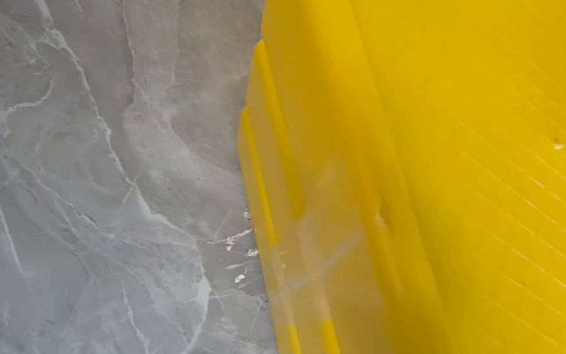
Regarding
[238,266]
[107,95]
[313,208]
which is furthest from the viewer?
[107,95]

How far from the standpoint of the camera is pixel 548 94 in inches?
5.63

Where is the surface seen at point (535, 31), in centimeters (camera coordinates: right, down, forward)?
(11.1, -6.1, 15.1)

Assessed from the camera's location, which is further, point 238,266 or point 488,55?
point 238,266

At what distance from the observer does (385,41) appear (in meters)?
0.137

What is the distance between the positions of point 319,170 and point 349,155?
27 mm

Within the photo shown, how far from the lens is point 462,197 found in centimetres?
12.4

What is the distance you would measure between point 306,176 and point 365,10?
0.066 metres

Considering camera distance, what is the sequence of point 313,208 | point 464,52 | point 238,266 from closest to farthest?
1. point 464,52
2. point 313,208
3. point 238,266

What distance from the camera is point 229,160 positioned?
0.348m

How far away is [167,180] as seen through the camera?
0.335 meters

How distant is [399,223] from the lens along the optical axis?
11.4cm

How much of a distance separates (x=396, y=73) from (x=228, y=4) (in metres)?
0.298

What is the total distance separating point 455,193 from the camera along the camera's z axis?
12.4 centimetres

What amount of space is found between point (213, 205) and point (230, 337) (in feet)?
0.315

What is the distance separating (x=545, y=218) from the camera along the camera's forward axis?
0.127 meters

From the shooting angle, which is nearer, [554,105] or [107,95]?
[554,105]

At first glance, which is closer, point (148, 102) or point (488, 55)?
point (488, 55)

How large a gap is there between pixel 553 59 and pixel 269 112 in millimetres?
136

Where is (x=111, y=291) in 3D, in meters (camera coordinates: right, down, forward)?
(-0.112, 0.074, 0.306)

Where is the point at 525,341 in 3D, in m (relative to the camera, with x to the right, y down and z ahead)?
(0.079, 0.051, 0.114)

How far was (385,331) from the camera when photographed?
0.114m

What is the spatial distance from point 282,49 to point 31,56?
0.253 meters
